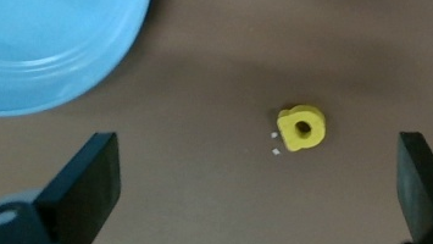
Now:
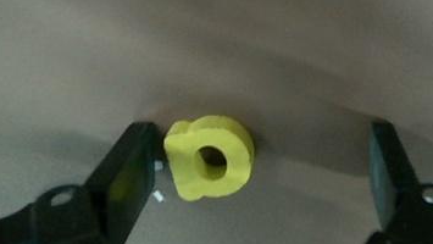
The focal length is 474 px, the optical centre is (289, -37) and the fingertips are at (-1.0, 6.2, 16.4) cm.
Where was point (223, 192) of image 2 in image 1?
[311, 144]
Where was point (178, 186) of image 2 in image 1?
[287, 144]
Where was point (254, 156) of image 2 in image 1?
[326, 123]
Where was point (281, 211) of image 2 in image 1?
[343, 153]
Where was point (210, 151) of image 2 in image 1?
[302, 123]
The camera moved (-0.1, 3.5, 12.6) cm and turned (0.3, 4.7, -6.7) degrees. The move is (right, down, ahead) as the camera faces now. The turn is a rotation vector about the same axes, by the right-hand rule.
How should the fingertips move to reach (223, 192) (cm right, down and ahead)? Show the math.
In image 1: (311, 144)
Lens distortion: small
With the camera's turn undone = (311, 144) rotated by (-0.3, -4.7, 6.7) degrees = (251, 146)
Disparity in y = 146 − 192 = -46 px
Pixels from centre = 146 − (-37) = 183 px
Depth = (focal length × move down − pixels from centre × move ahead) / disparity = (474 × 3.5 − 183 × 12.6) / (-46) = (1659 − 2305.8) / (-46) = -646.8 / (-46) = 14.1 cm
Right of the camera = (x − centre x) × depth / focal length = (223 − 289) × 14.1 / 474 = -2.0 cm
Down from the camera = (y − centre y) × depth / focal length = (192 − (-37)) × 14.1 / 474 = 6.8 cm
Offset = (right, down, depth) − fingertips = (-2.0, 6.8, 14.1) − (-1.0, 6.2, 16.4) = (-1.0, 0.6, -2.3) cm
Would the fingertips close on that exact spot? yes
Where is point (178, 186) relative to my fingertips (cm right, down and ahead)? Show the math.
In image 1: (287, 144)
Lens distortion: small
With the camera's turn undone = (287, 144) rotated by (-0.3, -4.7, 6.7) degrees = (227, 144)
Disparity in x = 227 − 178 = 49 px
Pixels from centre = 227 − 289 = -62 px
Depth = (focal length × move right − pixels from centre × move ahead) / disparity = (474 × (-0.1) − (-62) × 12.6) / 49 = (-47.4 − (-781.2)) / 49 = 733.8 / 49 = 15.0 cm
Right of the camera = (x − centre x) × depth / focal length = (178 − 289) × 15.0 / 474 = -3.5 cm
Down from the camera = (y − centre y) × depth / focal length = (186 − (-37)) × 15.0 / 474 = 7.1 cm
Offset = (right, down, depth) − fingertips = (-3.5, 7.1, 15.0) − (-1.0, 6.2, 16.4) = (-2.5, 0.9, -1.4) cm
Would the fingertips close on that exact spot? maybe
